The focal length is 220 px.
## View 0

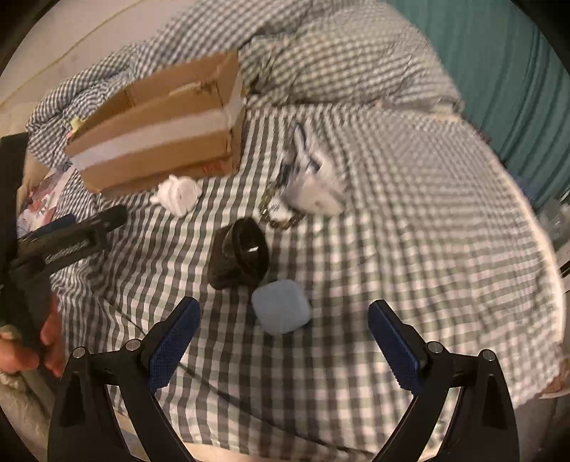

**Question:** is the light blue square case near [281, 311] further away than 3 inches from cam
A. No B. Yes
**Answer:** B

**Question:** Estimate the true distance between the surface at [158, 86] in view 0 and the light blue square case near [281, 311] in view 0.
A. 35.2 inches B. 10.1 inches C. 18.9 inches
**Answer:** C

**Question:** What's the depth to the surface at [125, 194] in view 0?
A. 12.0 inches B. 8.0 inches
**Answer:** A

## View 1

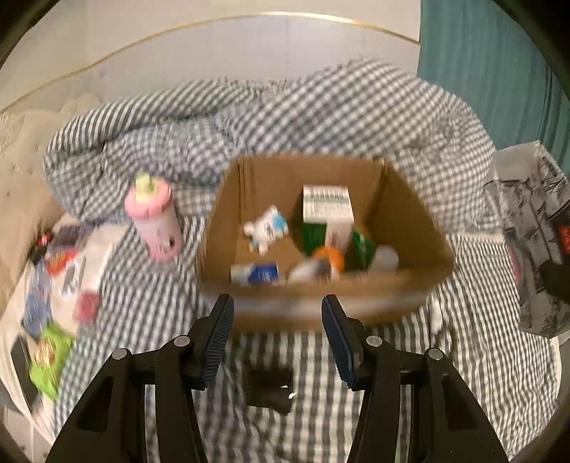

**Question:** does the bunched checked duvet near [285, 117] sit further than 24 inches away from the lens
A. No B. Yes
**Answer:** A

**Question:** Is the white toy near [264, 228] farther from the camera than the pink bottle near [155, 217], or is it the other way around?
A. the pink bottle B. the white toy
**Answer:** B

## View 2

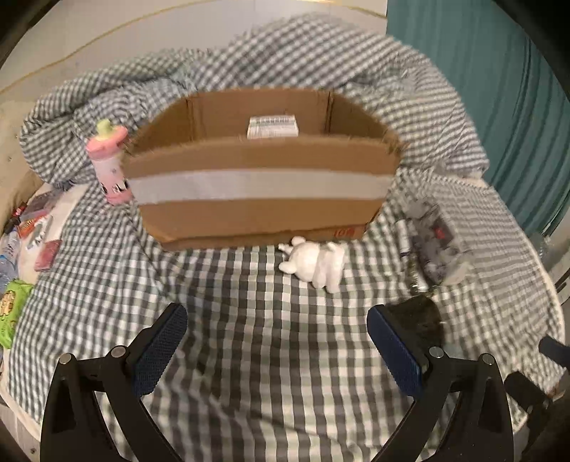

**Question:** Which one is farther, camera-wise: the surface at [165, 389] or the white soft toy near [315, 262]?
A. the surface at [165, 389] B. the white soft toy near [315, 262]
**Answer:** B

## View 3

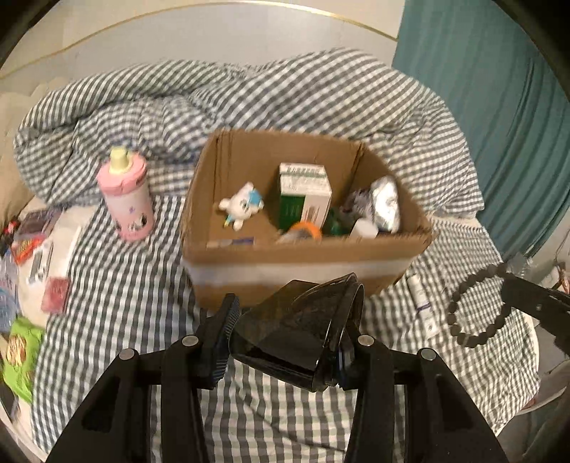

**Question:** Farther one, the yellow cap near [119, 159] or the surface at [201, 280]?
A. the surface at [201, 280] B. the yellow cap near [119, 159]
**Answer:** B

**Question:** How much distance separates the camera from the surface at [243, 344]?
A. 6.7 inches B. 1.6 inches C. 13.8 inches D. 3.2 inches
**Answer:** D

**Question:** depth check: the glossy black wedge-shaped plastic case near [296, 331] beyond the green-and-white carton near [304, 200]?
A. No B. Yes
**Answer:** A

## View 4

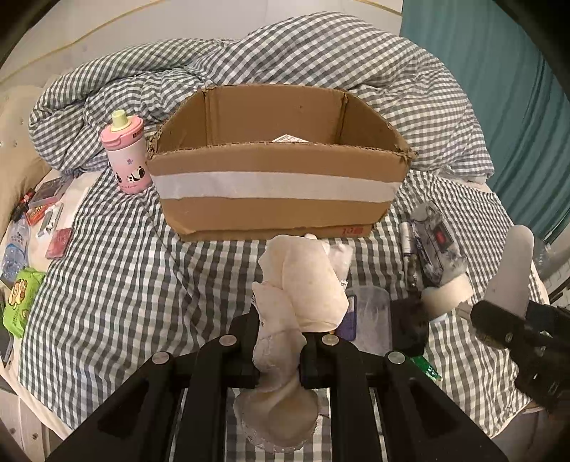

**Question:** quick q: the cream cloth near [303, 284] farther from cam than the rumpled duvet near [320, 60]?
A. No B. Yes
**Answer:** A

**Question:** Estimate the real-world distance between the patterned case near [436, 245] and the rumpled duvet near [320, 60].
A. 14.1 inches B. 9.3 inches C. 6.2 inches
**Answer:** A

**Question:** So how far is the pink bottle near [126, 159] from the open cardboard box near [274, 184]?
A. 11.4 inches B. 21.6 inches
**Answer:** A

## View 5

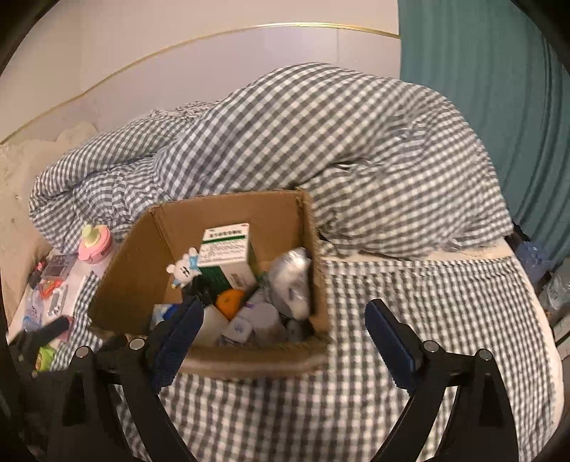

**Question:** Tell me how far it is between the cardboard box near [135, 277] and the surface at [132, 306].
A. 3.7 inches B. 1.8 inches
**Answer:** B

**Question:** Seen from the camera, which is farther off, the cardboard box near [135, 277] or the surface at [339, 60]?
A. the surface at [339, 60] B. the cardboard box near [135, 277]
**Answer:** A

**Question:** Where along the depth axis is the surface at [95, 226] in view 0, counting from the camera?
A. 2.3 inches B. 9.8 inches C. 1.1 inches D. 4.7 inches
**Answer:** D

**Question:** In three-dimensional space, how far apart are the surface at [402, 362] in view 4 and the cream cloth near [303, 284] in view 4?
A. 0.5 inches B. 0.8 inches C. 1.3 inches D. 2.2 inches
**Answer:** D

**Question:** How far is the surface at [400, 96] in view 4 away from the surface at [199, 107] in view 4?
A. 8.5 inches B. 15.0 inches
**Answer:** B

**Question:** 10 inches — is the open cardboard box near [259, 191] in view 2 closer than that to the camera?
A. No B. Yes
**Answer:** B

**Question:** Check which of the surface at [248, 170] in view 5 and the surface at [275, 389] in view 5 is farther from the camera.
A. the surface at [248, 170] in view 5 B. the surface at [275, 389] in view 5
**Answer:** A

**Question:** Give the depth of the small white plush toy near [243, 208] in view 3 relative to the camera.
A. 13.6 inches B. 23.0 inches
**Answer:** A

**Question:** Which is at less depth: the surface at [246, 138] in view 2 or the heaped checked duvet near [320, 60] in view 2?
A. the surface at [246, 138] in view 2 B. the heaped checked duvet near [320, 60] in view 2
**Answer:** A

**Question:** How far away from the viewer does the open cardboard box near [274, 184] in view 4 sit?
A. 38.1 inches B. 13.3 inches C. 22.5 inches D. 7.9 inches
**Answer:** D

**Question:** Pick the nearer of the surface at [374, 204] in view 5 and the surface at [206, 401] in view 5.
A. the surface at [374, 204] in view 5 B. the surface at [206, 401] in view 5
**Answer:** B

